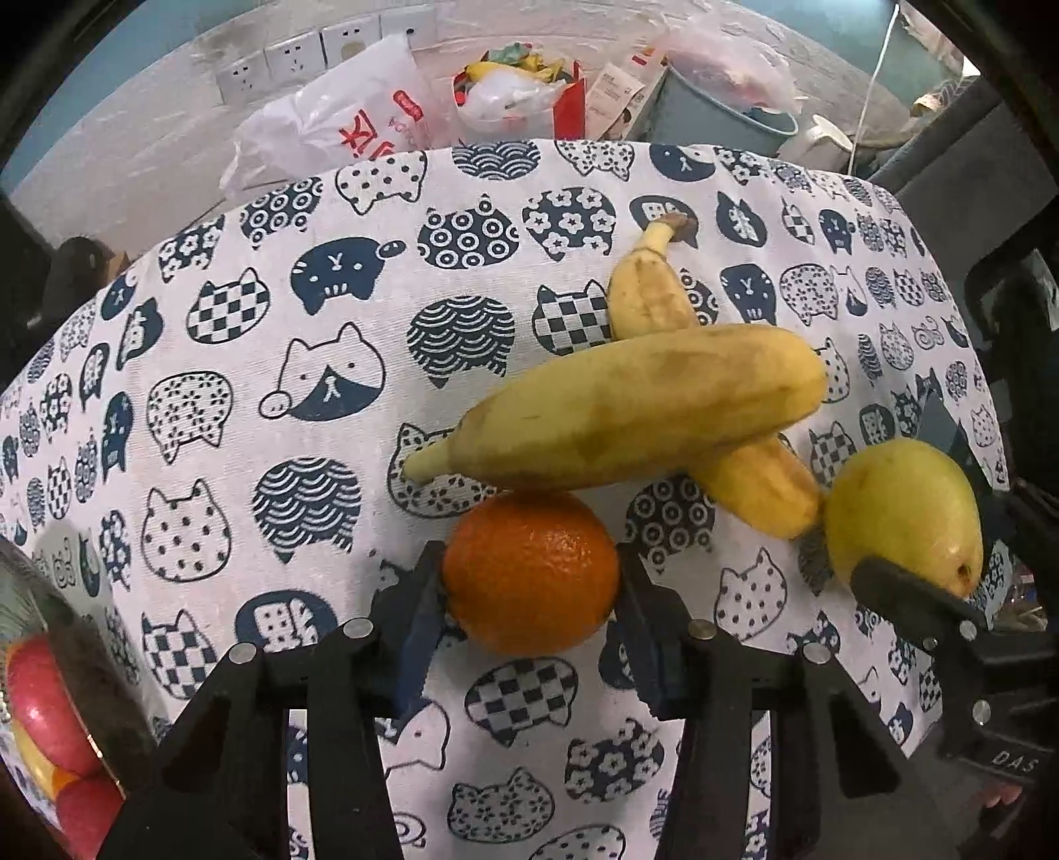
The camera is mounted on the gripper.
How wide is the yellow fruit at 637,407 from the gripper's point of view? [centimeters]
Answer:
~3cm
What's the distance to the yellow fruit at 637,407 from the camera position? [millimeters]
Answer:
~81mm
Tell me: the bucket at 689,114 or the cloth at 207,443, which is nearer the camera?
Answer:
the cloth
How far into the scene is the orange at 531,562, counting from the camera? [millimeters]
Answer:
~93mm
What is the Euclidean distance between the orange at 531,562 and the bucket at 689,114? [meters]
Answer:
~0.67m
